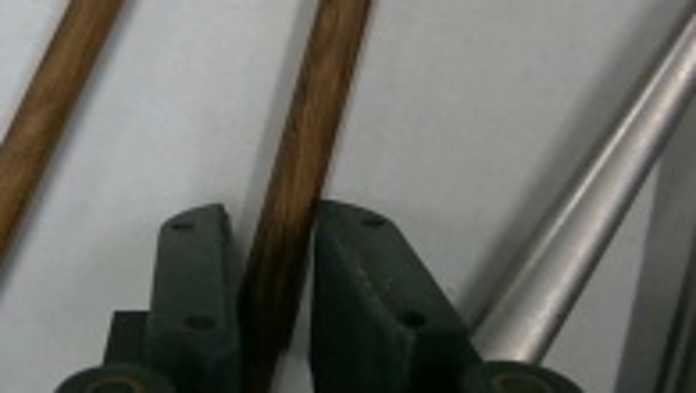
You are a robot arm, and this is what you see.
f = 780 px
**Please estimate how far the spot at <401, 255> lies from the spot at <555, 5>.
A) 52 millimeters
B) 30 millimeters**
A

**distance from camera to the spot at <487, 366>?
A) 40 millimeters
B) 21 millimeters
C) 74 millimeters
D) 137 millimeters**
C

**Report the depth value at the spot at <190, 191>.
A) 109 millimeters
B) 76 millimeters
C) 157 millimeters**
A

